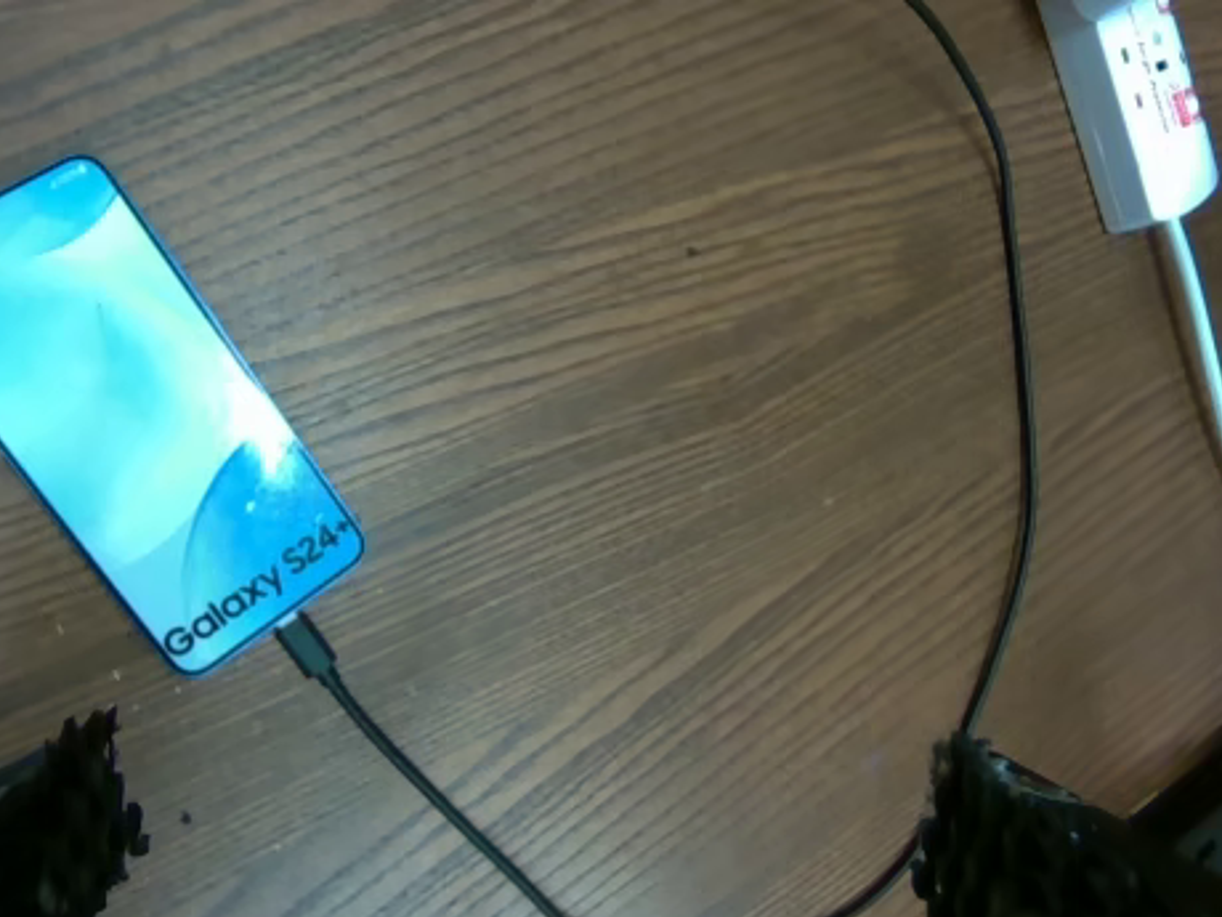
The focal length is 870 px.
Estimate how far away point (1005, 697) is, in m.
0.41
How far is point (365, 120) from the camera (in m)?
0.31
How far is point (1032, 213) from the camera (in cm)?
42.1
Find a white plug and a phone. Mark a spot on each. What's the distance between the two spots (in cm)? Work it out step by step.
White plug: pixel (1125, 67), depth ≈ 40.9 cm
Phone: pixel (38, 291), depth ≈ 26.4 cm
Gap in the image plane ≈ 45.7 cm
Depth gap = 40.9 - 26.4 = 14.5 cm
Distance = √(gap in the image plane² + depth gap²) = √(45.7² + 14.5²) = 47.9 cm
